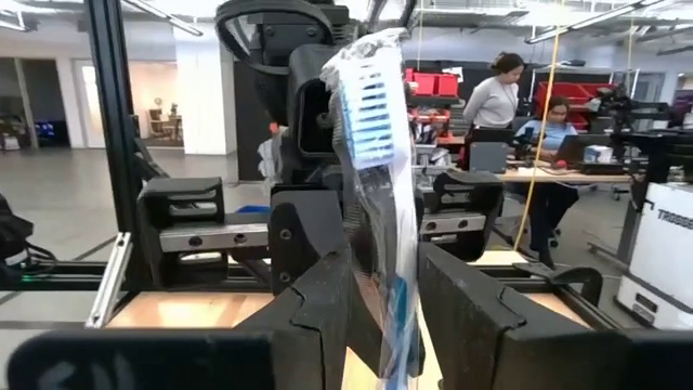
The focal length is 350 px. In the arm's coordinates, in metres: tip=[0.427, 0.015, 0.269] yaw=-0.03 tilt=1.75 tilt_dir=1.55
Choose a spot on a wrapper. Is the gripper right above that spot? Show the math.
Wrapper: at (381, 195)
Spot straight below the gripper: (381, 255)
Offset right in the picture ≈ -0.001 m
Offset up in the picture ≈ -0.004 m
Picture right, in the arm's axes = (cos(yaw), sin(yaw)) = (cos(-0.03), sin(-0.03)) = (1.000, -0.030)
Picture up, in the arm's axes = (-sin(yaw), cos(yaw)) = (0.030, 1.000)
Move = offset right × picture right + offset up × picture up = -0.001 × (1.000, -0.030) + (-0.004) × (0.030, 1.000) = (-0.001, -0.004) m
Target = tip + move = (0.427, 0.015) + (-0.001, -0.004) = (0.426, 0.011) m
Length of the move = √((-0.001)² + (-0.004)²) = 0.004 m
Lined up (within 0.02 m)? 0.004 < 0.02, so yes
